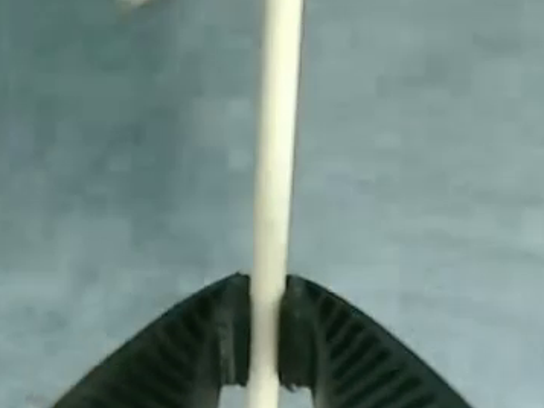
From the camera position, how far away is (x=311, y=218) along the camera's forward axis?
0.164 m

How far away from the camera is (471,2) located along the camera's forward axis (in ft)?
0.531

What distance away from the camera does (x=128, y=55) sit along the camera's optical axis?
0.152m

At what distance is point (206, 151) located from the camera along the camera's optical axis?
15.8cm

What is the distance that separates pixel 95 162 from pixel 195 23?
0.038 meters

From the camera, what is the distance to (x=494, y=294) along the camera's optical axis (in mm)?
173

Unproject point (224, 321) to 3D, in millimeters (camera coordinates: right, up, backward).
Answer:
(-8, -19, -115)

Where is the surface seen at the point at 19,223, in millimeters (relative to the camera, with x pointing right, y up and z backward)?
(-55, -4, -154)

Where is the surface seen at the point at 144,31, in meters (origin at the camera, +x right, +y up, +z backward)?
(-0.028, 0.038, -0.152)

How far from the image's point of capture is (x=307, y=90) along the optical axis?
159 millimetres

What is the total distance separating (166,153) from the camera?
157mm

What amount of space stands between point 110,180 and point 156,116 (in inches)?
0.69

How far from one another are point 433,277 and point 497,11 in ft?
0.222

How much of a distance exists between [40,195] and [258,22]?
6.1cm

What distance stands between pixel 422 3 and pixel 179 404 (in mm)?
110

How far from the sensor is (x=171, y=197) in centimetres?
15.8

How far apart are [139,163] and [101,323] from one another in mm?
37

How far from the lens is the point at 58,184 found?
154mm
